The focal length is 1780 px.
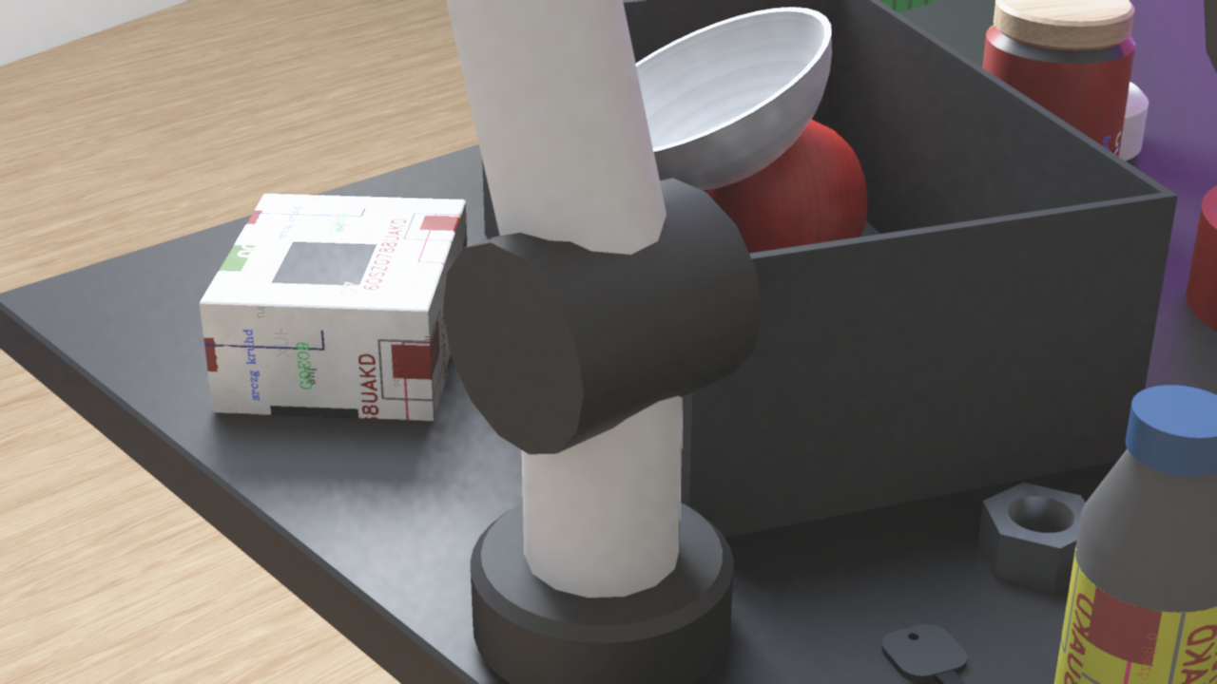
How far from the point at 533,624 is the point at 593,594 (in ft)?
0.077

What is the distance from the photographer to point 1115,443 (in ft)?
2.421

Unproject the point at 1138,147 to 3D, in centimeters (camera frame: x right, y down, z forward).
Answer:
(30.6, -11.2, 102.5)

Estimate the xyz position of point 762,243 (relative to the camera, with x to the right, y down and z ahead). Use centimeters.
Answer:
(7.3, -4.7, 84.1)

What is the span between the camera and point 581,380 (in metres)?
0.532

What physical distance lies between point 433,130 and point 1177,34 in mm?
2242

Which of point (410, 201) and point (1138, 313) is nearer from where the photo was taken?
point (1138, 313)

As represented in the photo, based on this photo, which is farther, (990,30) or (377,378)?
(990,30)

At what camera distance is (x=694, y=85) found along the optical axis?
2.866 ft

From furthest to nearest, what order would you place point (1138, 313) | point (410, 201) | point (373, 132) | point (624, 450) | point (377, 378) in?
point (373, 132) → point (410, 201) → point (377, 378) → point (1138, 313) → point (624, 450)

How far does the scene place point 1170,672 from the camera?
53.1 centimetres

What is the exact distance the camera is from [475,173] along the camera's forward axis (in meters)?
1.010

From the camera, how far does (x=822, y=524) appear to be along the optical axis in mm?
701

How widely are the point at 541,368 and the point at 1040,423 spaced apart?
0.262 meters

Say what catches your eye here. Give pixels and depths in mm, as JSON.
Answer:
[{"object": "bowl", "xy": [728, 87], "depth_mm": 869}, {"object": "nut", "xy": [1031, 536], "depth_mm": 659}]

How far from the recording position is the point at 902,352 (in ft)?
2.229

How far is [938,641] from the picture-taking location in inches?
24.85

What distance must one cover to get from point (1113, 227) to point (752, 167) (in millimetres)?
174
